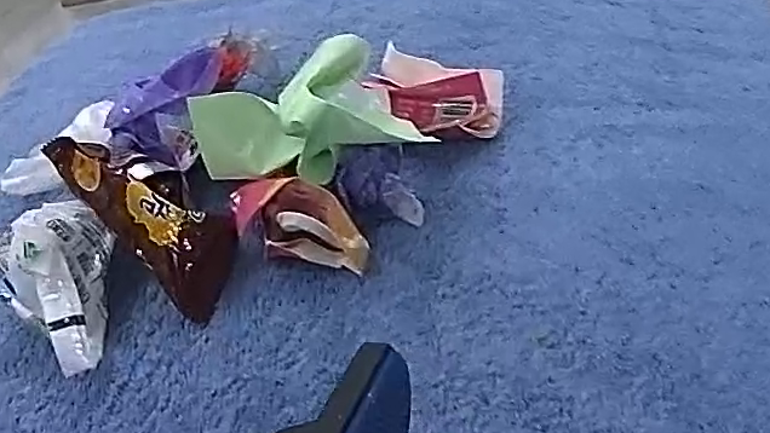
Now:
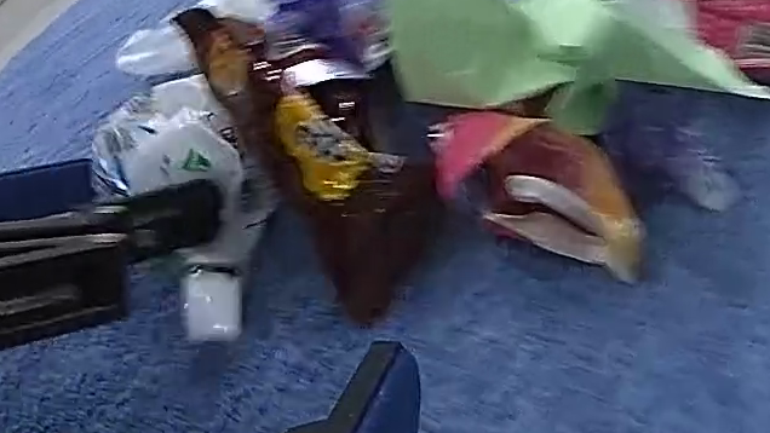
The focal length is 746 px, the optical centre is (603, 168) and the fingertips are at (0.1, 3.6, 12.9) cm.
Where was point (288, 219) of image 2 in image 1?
[139, 274]
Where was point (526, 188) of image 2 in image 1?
[290, 220]
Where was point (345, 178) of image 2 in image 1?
[173, 227]
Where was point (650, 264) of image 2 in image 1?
[375, 263]
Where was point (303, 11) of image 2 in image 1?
[129, 131]
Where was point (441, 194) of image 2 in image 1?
[239, 235]
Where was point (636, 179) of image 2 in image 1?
[360, 210]
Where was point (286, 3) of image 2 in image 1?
[116, 127]
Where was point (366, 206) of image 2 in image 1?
[190, 245]
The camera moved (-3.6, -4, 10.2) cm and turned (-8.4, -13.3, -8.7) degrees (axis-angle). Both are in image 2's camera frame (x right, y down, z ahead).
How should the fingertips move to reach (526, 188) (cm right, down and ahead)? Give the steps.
Same point in image 1: (290, 220)
Lens distortion: significant, but it mostly cancels in the depth
With the camera's turn undone = (290, 220) rotated by (8.4, 13.3, 8.7) degrees = (482, 78)
Shift in y = 78 - 188 = -110 px
Pixels from centre = 78 - 168 = -90 px
Depth = (focal length × move down - pixels from centre × move ahead) / shift = (746 × (-4) - (-90) × 10.2) / (-110) = (-2984 - (-918)) / (-110) = -2066 / (-110) = 18.8 cm
Right of the camera = (x - centre x) × depth / focal length = (526 - 603) × 18.8 / 746 = -1.9 cm
Down from the camera = (y - centre y) × depth / focal length = (188 - 168) × 18.8 / 746 = 0.5 cm
From the fingertips = (right, down, depth) - fingertips = (-1.9, 0.5, 18.8) - (0.1, 3.6, 12.9) = (-2.0, -3.1, 5.9) cm
If I closed now, would that point be between the fingertips? no
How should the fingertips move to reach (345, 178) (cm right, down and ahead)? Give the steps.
Same point in image 1: (173, 227)
Lens distortion: significant, but it mostly cancels in the depth
With the camera's turn undone = (173, 227) rotated by (8.4, 13.3, 8.7) degrees = (382, 70)
Shift in y = 70 - 178 = -108 px
Pixels from centre = 70 - 168 = -98 px
Depth = (focal length × move down - pixels from centre × move ahead) / shift = (746 × (-4) - (-98) × 10.2) / (-108) = (-2984 - (-999.6)) / (-108) = -1984.4 / (-108) = 18.4 cm
Right of the camera ≈ -6.6 cm
Down from the camera ≈ 0.3 cm
From the fingertips = (right, down, depth) - fingertips = (-6.6, 0.3, 18.4) - (0.1, 3.6, 12.9) = (-6.7, -3.3, 5.5) cm
If I closed now, would that point be between the fingertips? no
